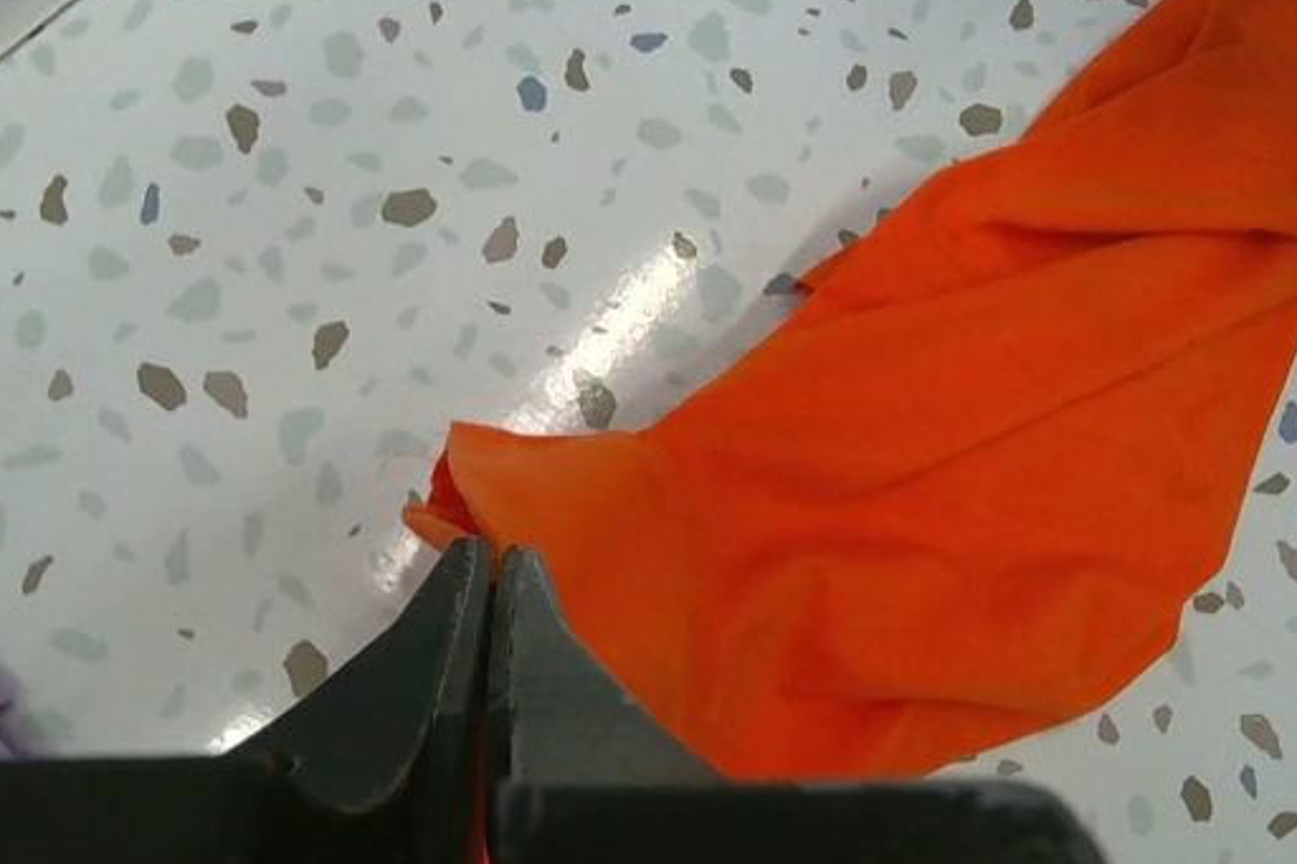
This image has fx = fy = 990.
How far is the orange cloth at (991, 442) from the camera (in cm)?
36.0
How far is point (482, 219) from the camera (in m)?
0.38
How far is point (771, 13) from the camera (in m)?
0.43
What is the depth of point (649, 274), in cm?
38.9
